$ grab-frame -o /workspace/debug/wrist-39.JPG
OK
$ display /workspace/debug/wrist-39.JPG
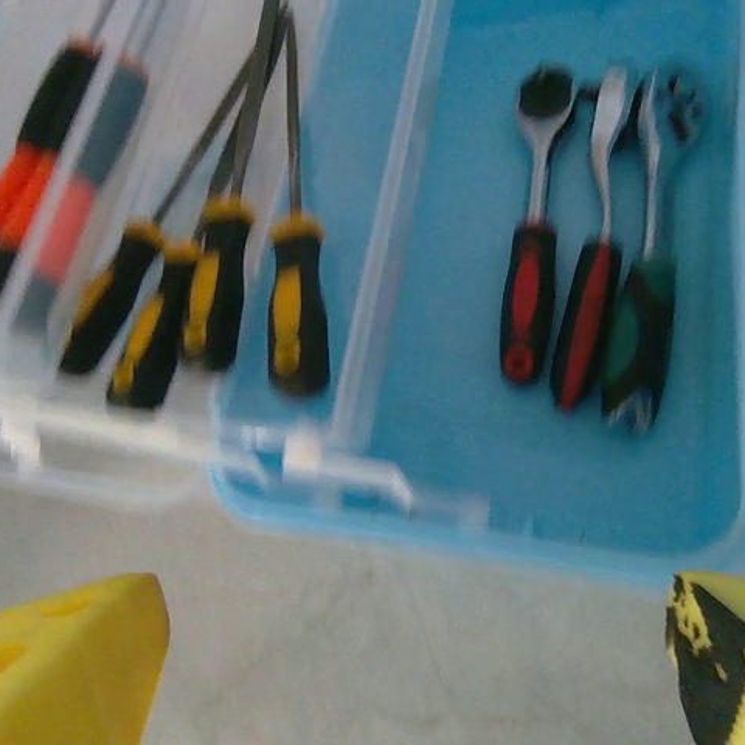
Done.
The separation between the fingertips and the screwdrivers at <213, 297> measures 13 cm.
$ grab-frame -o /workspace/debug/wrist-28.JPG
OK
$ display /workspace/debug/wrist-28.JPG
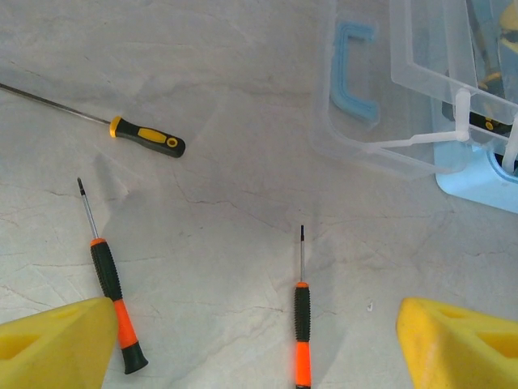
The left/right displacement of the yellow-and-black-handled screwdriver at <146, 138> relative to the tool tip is 9 cm to the left.
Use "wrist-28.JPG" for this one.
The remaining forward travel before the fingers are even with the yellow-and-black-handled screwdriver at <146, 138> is 18 cm.
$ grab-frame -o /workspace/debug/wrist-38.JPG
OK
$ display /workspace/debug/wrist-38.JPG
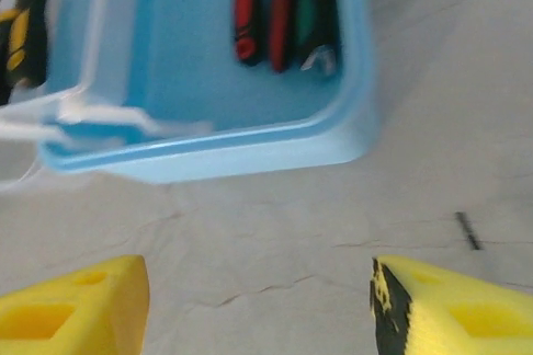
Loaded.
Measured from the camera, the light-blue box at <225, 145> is 16 cm away.
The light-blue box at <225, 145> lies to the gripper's left.
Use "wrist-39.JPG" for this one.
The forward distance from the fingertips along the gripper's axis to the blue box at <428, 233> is 21 cm.
